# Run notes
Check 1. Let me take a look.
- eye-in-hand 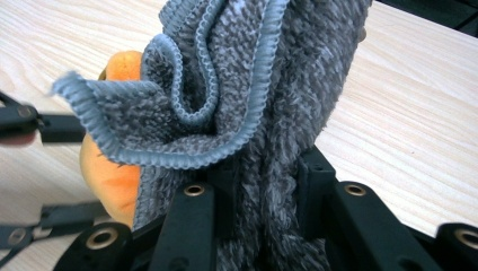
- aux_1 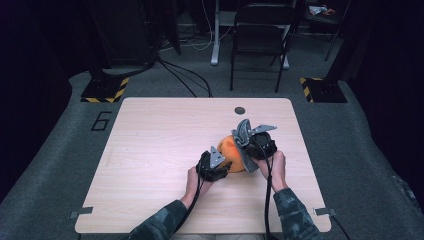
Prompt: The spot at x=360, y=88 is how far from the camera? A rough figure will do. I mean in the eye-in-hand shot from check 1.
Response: 27 centimeters

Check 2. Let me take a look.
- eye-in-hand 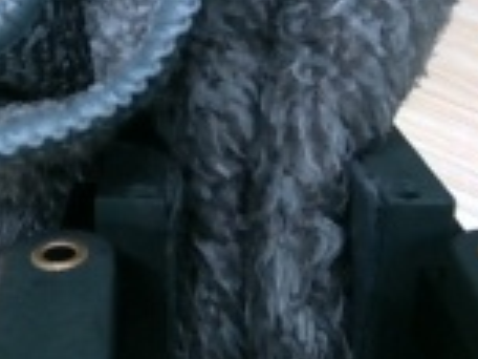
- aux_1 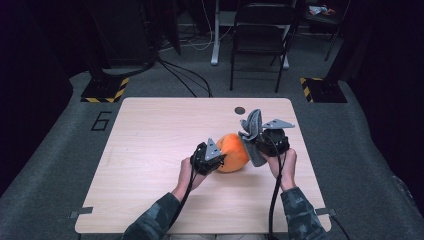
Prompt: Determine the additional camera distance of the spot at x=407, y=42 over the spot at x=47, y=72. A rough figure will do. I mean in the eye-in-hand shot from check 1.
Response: 6 centimeters

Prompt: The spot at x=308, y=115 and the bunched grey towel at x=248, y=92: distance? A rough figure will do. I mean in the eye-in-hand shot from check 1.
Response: 2 centimeters

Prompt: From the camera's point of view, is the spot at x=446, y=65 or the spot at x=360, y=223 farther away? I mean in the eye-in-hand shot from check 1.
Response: The spot at x=446, y=65

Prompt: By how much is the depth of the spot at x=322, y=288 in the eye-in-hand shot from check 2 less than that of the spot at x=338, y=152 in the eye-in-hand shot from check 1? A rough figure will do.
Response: 14 centimeters

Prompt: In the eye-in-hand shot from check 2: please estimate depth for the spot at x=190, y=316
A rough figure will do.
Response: 9 centimeters

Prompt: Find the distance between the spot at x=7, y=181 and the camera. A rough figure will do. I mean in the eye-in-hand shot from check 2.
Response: 8 centimeters

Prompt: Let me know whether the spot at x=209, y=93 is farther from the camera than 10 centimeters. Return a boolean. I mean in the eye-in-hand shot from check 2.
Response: False

